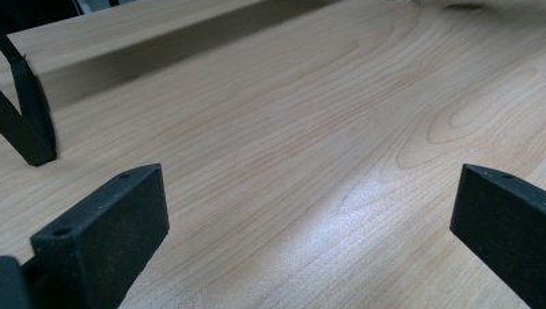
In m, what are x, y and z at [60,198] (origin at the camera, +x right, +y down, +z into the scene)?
(-0.133, 0.027, 0.186)

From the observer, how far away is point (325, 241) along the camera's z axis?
0.15m

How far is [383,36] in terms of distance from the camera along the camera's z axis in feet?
1.05

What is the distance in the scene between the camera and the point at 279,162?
19.3cm

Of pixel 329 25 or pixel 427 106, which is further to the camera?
pixel 329 25

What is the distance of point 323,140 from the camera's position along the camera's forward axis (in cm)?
20.5

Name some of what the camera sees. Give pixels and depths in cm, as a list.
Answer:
- rack [23, 121]: 19.1 cm

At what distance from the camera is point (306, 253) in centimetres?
14.6

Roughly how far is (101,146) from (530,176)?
283 mm

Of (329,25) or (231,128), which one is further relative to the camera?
(329,25)

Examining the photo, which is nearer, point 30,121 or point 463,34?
point 30,121

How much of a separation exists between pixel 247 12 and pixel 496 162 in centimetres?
35.3

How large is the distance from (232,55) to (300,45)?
7.4cm

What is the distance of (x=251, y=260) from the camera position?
0.14 metres

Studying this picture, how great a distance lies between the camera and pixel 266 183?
0.18 m

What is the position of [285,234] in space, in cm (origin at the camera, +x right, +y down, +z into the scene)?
(0.7, 4.2, 15.4)

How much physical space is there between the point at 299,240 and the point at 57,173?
0.560 ft

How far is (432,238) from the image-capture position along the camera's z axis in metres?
0.14
